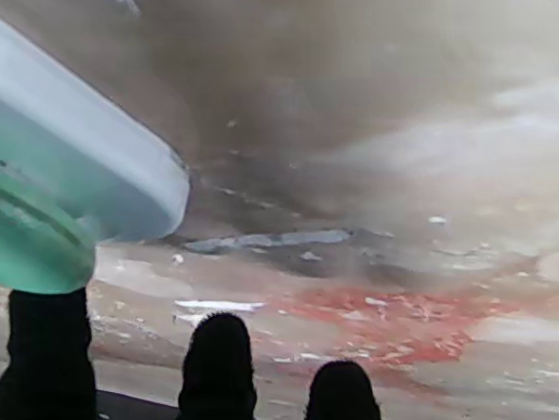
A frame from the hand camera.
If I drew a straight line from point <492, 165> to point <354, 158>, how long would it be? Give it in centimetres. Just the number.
2
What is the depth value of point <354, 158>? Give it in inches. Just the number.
4
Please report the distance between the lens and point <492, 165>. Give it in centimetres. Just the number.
10
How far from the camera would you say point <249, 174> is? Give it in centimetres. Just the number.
12
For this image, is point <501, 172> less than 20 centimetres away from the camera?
yes
